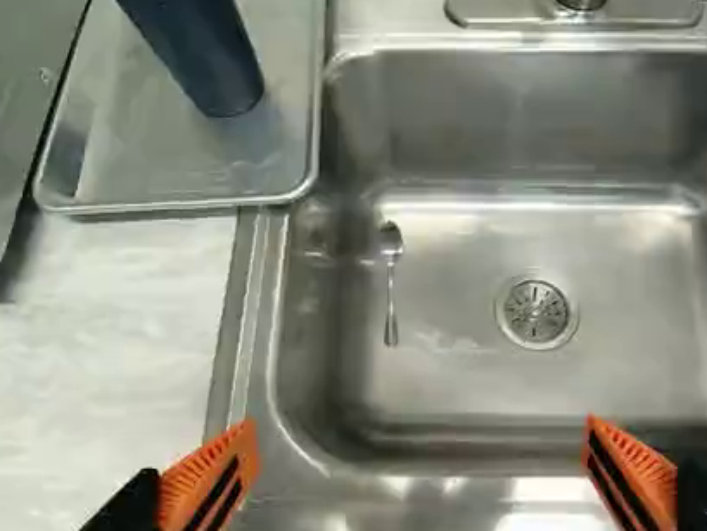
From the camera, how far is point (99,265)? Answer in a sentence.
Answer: Its depth is about 39.1 cm.
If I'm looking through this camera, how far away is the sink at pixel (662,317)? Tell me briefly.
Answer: Roughly 49.0 cm from the viewpoint.
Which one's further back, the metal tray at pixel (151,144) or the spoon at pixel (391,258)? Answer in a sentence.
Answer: I'd go with the spoon.
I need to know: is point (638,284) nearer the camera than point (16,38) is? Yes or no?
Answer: no
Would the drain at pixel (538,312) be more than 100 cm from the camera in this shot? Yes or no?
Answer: no
